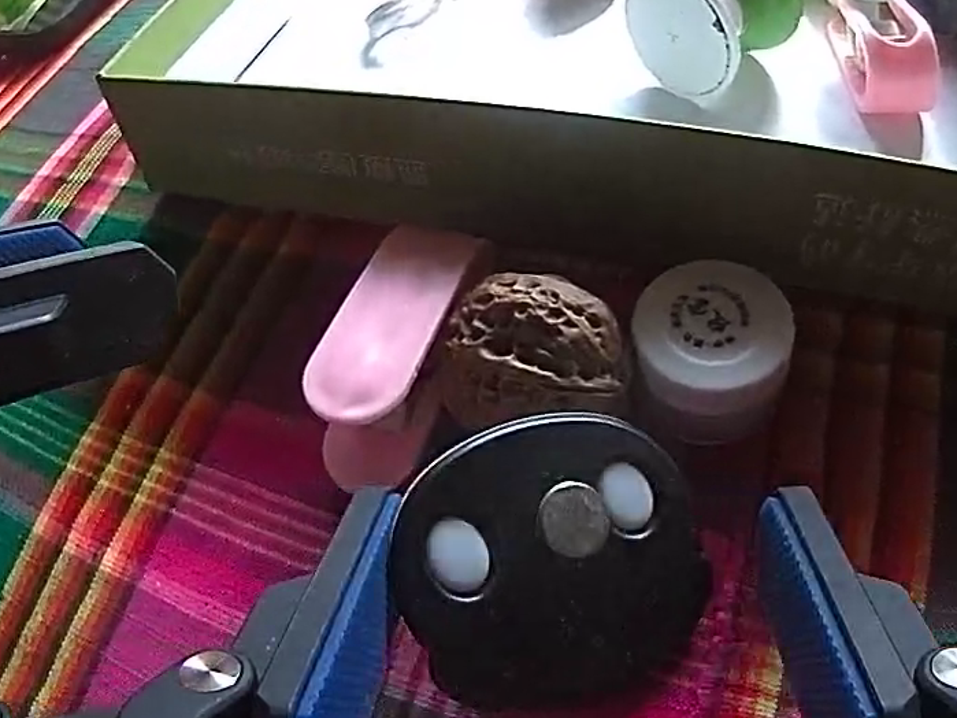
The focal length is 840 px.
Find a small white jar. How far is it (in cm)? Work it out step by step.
Position in the image: (713, 343)
Opposite edges: (712, 259), (712, 443)
Size in pixels = 443 - 259 = 184 px
Actual size: about 3.1 cm
Distance = focal length * actual size / size in pixels = 840 * 3.1 / 184 = 14.2 cm
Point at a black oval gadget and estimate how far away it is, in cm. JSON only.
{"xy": [549, 569], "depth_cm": 10.8}
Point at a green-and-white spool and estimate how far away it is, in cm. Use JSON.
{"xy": [700, 21], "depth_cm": 17.8}
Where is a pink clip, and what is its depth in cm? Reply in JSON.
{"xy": [885, 48], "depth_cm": 17.8}
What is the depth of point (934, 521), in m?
0.13
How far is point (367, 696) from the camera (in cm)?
9.1
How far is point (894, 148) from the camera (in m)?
0.18
